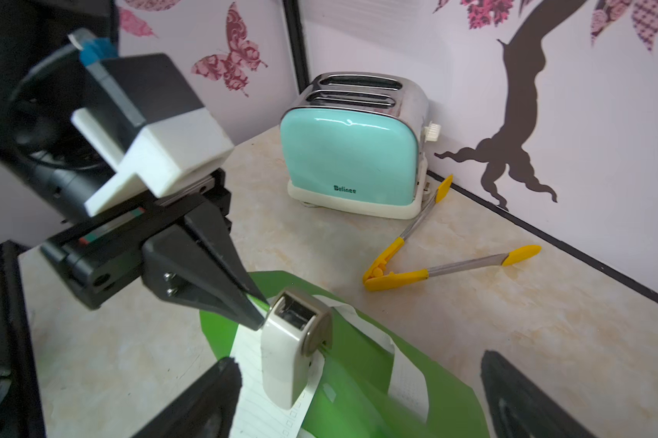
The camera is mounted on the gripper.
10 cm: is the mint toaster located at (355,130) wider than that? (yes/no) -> yes
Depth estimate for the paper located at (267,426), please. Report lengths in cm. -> Roughly 19.5 cm from the viewpoint.
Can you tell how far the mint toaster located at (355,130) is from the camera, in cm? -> 40.8 cm, roughly.
